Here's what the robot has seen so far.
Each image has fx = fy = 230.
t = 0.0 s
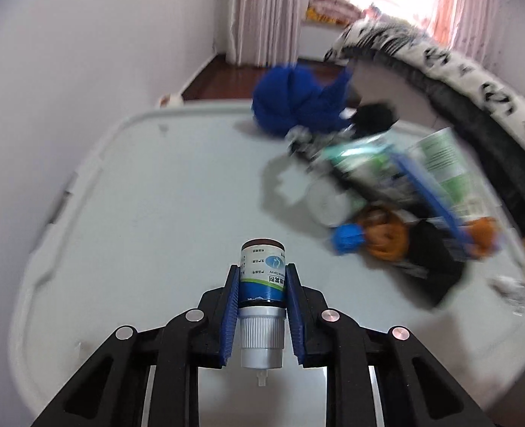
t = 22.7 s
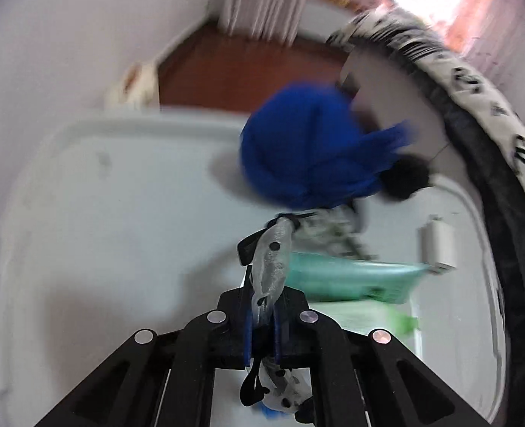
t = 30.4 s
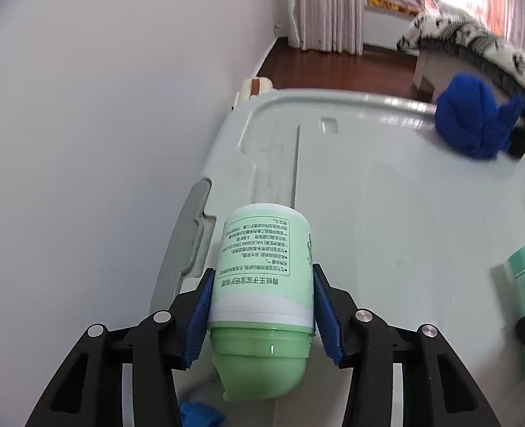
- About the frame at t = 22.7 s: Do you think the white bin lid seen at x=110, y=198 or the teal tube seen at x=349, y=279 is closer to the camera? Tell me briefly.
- Going with the teal tube.
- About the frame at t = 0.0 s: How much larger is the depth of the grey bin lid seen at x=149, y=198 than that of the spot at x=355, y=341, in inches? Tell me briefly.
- 6.1 in more distance.
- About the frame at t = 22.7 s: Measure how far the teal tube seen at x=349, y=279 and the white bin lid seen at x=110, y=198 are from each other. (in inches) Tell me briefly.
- Approximately 7.6 in.
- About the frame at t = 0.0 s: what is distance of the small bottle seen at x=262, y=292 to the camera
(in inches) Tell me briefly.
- Roughly 3.9 in from the viewpoint.
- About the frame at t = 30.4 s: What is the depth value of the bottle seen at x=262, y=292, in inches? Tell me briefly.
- Close to 3.5 in.
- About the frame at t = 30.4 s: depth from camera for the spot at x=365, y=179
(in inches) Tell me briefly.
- Around 7.0 in.
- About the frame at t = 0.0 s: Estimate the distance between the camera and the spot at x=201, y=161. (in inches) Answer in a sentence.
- It's about 9.9 in away.
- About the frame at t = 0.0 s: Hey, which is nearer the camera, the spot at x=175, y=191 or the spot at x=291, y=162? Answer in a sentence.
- The closer one is the spot at x=175, y=191.
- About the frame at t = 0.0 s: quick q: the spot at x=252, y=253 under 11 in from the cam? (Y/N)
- Y.
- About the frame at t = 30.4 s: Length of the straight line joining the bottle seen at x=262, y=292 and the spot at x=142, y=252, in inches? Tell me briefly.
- About 12.5 in apart.
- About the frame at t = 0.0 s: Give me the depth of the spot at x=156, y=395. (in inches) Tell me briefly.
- Around 1.6 in.
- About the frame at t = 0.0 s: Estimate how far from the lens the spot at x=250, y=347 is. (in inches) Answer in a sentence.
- It's roughly 3.6 in from the lens.
